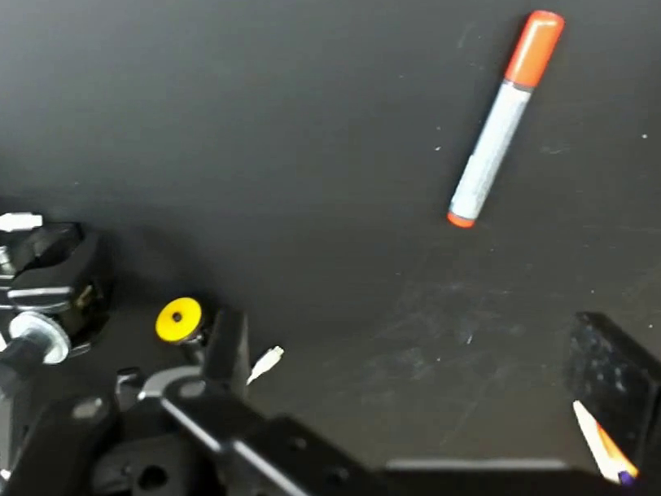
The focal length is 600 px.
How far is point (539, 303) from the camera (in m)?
0.43
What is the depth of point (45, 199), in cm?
41.0
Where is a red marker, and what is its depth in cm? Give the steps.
Location: (544, 27)
Edges: (457, 226), (550, 12)
Apparent span = √((550 - 457)² + (226 - 12)²) = 233 px
Physical span ≈ 13.1 cm
Distance from the camera = focal length × physical span / apparent span = 600 × 13.1 / 233 = 33.7 cm
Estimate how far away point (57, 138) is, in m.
0.39
